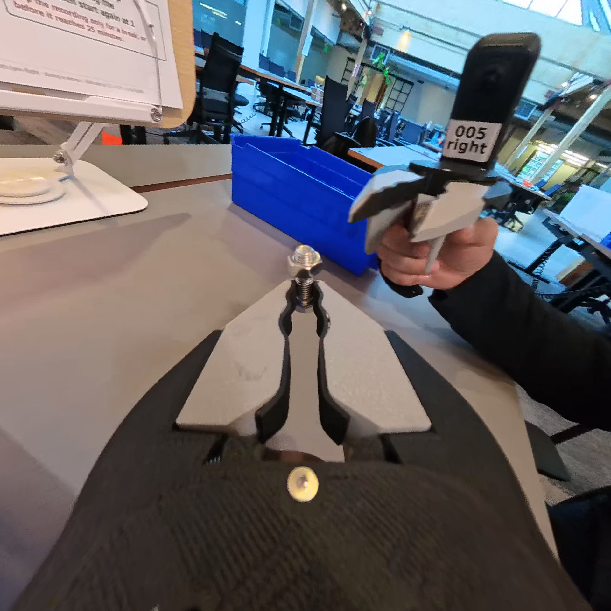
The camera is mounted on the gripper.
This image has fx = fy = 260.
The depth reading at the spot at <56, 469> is 14.1 cm.
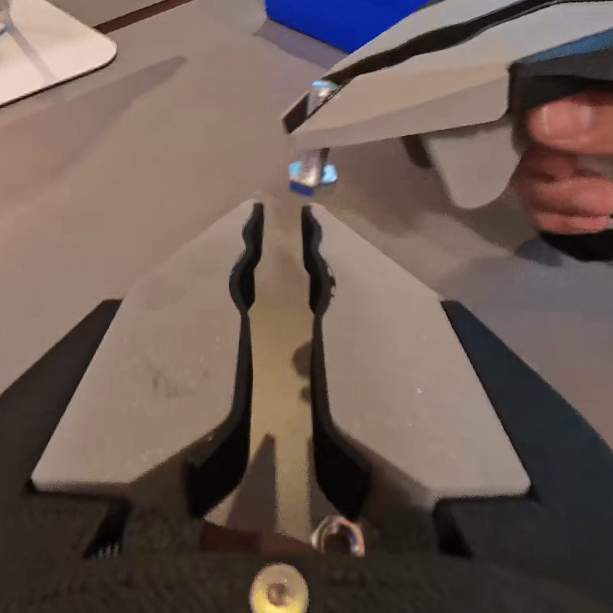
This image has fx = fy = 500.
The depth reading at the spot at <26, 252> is 24.4 cm.
